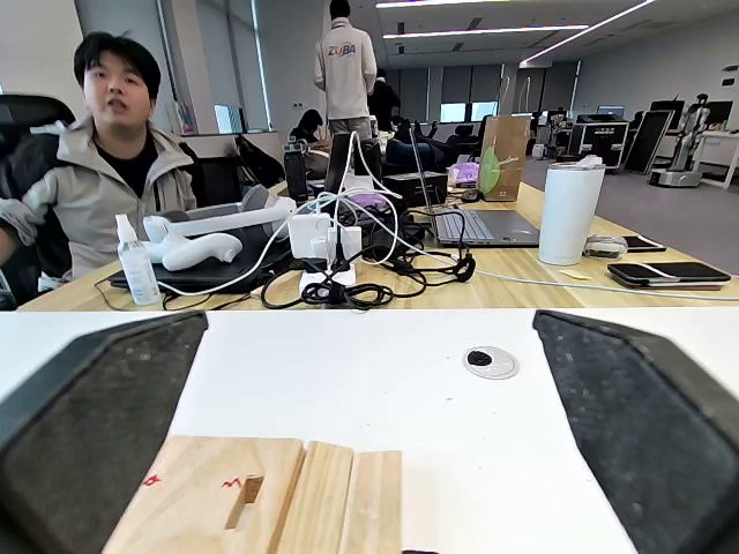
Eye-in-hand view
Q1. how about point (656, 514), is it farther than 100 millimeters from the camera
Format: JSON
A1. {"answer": false}

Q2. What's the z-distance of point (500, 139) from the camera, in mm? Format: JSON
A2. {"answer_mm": 1096}

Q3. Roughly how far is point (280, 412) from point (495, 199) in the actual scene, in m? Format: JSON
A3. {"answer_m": 1.048}

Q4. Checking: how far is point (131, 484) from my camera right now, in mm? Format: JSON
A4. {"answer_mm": 66}

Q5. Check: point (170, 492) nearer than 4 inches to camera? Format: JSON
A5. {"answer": false}

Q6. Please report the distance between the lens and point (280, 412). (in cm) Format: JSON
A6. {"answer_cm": 31.6}

